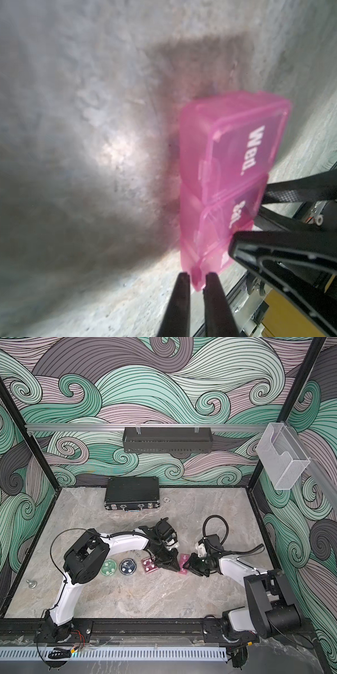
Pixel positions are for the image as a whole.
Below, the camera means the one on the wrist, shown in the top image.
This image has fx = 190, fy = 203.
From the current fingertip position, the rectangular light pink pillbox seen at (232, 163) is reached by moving one centimetre to the right, six centimetres up and zero centimetres back.
